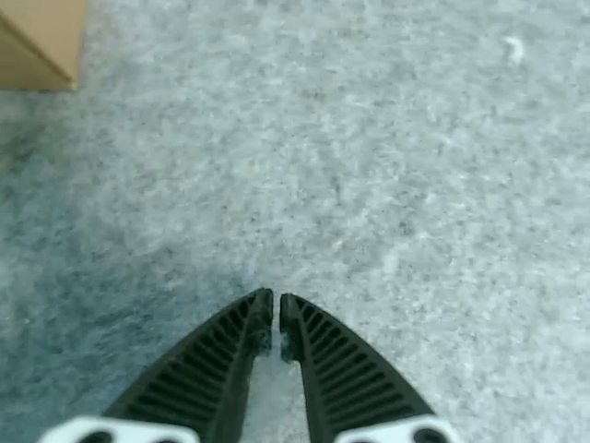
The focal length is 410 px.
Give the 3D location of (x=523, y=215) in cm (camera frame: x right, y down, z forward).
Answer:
(7.3, -0.2, 14.1)

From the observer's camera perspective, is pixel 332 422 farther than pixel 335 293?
No

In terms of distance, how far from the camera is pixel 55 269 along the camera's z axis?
0.138 m

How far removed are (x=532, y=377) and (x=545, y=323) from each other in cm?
1.8

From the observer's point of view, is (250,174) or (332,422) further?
(250,174)

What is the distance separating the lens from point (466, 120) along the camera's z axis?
0.146 meters

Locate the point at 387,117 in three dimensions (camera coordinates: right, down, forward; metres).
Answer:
(0.029, -0.037, 0.146)

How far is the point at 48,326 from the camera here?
135 millimetres

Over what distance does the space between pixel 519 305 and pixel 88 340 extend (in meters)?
0.141

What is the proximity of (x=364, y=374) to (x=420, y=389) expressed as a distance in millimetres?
52

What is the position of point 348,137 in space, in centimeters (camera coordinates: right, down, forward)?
(1.5, -3.0, 14.5)

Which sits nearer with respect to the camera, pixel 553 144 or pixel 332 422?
pixel 332 422

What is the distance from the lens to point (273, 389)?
133mm

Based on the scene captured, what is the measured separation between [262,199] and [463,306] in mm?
75

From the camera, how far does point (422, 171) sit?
14.3 cm

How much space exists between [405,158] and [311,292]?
5.6 centimetres

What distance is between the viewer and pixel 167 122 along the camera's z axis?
0.145 meters

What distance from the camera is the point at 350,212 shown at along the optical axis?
141 millimetres

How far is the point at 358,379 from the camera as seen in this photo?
0.090 meters

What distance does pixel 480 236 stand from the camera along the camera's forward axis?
140mm

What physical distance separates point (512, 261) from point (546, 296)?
1.5 centimetres
